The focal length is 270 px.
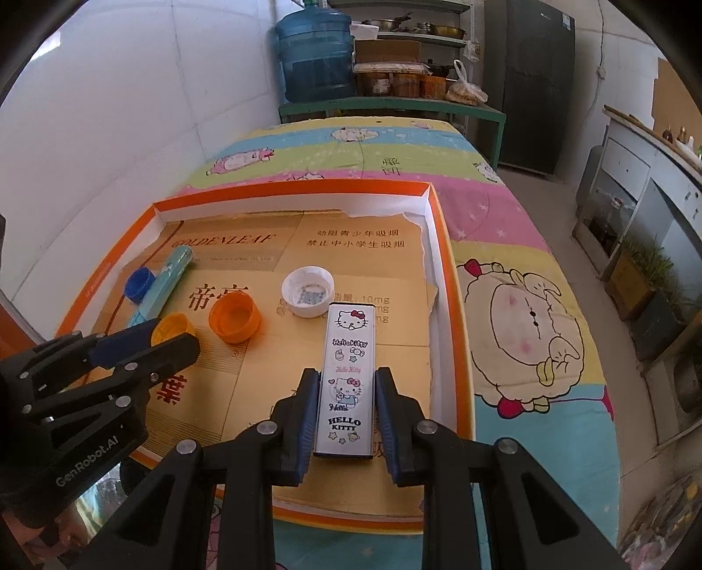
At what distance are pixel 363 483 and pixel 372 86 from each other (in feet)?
3.528

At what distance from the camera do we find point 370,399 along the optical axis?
0.376 ft

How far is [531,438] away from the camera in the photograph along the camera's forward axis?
0.106 m

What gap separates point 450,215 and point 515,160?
1982 millimetres

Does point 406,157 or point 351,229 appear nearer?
point 351,229

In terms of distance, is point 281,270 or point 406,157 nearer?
point 281,270

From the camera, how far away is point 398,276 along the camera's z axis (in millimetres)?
174

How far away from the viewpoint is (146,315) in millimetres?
153

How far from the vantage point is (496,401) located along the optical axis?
0.401 ft

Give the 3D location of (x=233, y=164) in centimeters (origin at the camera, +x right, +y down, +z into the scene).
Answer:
(-19.2, -23.7, 37.3)

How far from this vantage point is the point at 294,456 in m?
0.071

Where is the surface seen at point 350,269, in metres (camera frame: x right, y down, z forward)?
(0.001, -0.025, 0.181)

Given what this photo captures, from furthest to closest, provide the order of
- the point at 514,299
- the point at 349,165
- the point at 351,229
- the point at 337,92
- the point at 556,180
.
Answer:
1. the point at 556,180
2. the point at 337,92
3. the point at 349,165
4. the point at 351,229
5. the point at 514,299

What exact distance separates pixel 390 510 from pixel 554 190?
2165mm

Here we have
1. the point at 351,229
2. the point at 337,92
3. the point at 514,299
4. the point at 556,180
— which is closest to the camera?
the point at 514,299

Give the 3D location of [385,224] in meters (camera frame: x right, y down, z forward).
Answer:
(0.030, -0.068, 0.214)

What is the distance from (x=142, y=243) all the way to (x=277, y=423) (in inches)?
10.85

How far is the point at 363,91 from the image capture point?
75.3 cm

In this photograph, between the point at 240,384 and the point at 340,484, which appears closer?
the point at 340,484

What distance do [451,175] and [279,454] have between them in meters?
0.336

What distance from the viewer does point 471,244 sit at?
202mm

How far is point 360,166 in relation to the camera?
0.308 metres

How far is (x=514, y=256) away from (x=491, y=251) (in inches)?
0.88
